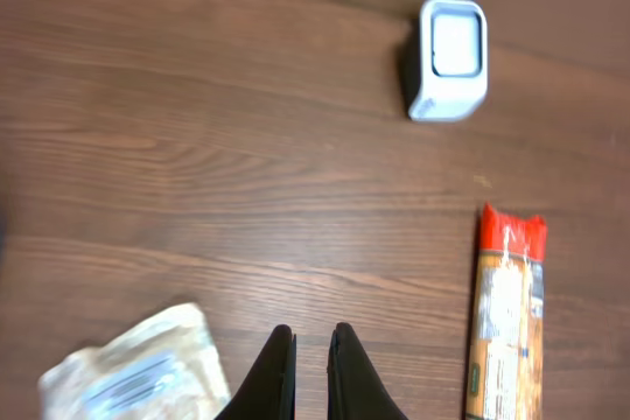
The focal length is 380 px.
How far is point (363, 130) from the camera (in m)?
0.484
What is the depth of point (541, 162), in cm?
53.5
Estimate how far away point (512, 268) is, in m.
0.433
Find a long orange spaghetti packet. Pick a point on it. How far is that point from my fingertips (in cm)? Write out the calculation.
Where the fingertips would meet: at (303, 345), depth ≈ 9.5 cm
Long orange spaghetti packet: at (504, 386), depth ≈ 39.6 cm
Ahead = object depth − fingertip depth = 39.6 − 9.5 = 30.1 cm
Right of the fingertips ≈ 20.9 cm
Down from the fingertips ≈ 15.2 cm
Total distance = √(ahead² + right² + down²) = √(30.1² + 20.9² + 15.2²) = 39.7 cm
